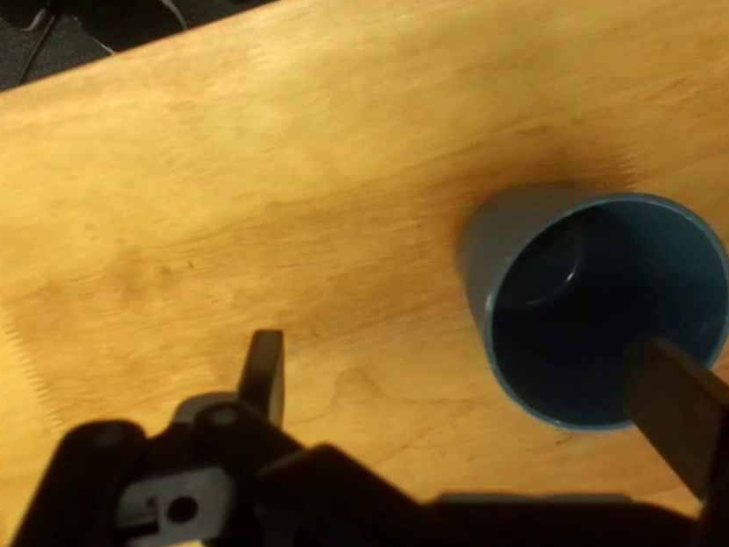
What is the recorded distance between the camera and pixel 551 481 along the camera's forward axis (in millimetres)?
316

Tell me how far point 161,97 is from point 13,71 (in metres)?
0.866

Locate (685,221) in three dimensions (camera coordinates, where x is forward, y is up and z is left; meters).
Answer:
(0.191, 0.015, -0.093)

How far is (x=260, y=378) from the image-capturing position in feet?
0.425

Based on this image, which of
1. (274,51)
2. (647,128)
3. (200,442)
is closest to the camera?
(200,442)

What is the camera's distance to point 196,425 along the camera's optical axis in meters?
0.111

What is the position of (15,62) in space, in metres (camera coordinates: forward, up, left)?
(0.943, 0.317, 0.525)

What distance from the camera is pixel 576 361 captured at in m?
0.243

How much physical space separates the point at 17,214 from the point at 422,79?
0.172 metres

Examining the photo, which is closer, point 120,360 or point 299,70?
point 299,70

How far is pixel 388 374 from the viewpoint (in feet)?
0.955

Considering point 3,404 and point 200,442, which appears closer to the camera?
point 200,442

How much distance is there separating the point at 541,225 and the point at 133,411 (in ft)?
0.654

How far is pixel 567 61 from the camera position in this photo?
0.840 feet

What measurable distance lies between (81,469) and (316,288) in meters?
0.182

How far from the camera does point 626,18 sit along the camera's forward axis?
25.3cm

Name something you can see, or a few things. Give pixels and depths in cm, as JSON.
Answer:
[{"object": "dark blue cup", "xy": [606, 315], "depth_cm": 25.3}]

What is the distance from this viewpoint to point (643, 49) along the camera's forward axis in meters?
0.257
